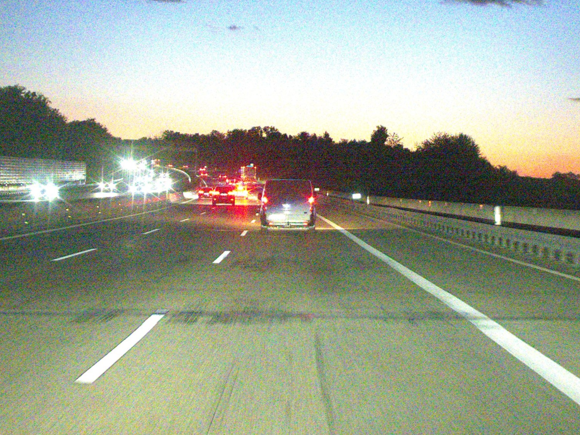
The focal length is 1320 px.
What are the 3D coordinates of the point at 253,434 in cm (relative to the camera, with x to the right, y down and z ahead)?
(-24, 139, 853)

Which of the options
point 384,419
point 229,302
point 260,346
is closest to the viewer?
point 384,419

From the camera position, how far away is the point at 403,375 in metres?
11.3

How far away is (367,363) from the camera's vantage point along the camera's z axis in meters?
12.1

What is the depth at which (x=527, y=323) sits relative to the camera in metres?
15.9

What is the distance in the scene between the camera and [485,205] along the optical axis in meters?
48.9

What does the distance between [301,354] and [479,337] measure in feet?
8.49

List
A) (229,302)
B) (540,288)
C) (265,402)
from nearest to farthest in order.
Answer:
(265,402), (229,302), (540,288)

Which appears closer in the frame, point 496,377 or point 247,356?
point 496,377

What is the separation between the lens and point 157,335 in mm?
14263

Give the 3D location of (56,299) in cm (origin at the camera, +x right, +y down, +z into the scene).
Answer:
(-318, 111, 1805)

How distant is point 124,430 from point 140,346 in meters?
4.67

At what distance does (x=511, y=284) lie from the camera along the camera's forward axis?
909 inches

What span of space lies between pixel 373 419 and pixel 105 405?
1.98 m

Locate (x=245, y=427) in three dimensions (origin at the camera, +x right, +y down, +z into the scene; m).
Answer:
(-0.30, 1.39, 8.80)

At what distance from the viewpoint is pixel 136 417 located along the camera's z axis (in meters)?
9.11

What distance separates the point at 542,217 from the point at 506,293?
1721 cm

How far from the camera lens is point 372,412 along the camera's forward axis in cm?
934

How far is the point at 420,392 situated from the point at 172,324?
546 cm

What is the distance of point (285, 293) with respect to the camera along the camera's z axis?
796 inches

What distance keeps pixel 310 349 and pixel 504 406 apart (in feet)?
12.1

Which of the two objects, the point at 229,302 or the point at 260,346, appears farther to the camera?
the point at 229,302

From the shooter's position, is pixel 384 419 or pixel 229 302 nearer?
pixel 384 419
